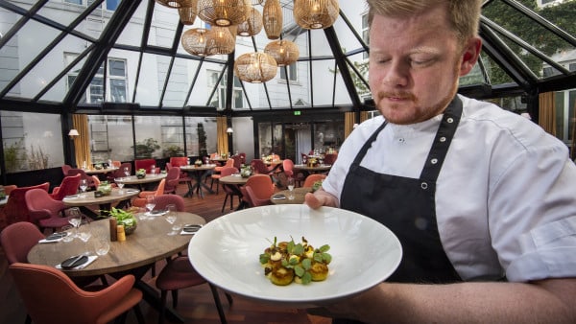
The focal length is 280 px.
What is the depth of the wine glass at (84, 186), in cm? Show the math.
Opposite edges: (84, 178), (82, 193)
Real size ≈ 24.7 cm
Size in the image = √((84 - 82)² + (193 - 178)²) = 15 px
Distance = focal length · real size / size in the image = 280 · 24.7 / 15 = 461.1 cm
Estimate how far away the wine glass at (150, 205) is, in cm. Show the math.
Opposite edges: (149, 196), (150, 215)
Real size ≈ 22.1 cm
Size in the image = √((150 - 149)² + (215 - 196)²) = 19 px
Distance = focal length · real size / size in the image = 280 · 22.1 / 19 = 325.7 cm
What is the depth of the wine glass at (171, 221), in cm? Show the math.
Opposite edges: (170, 203), (171, 235)
Real size ≈ 32.8 cm
Size in the image = √((171 - 170)² + (235 - 203)²) = 32 px
Distance = focal length · real size / size in the image = 280 · 32.8 / 32 = 287.0 cm
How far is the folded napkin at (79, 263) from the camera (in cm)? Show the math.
Opposite edges: (55, 266), (97, 258)
Real size ≈ 32.1 cm
Size in the image = √((97 - 55)² + (266 - 258)²) = 43 px
Distance = focal length · real size / size in the image = 280 · 32.1 / 43 = 209.0 cm
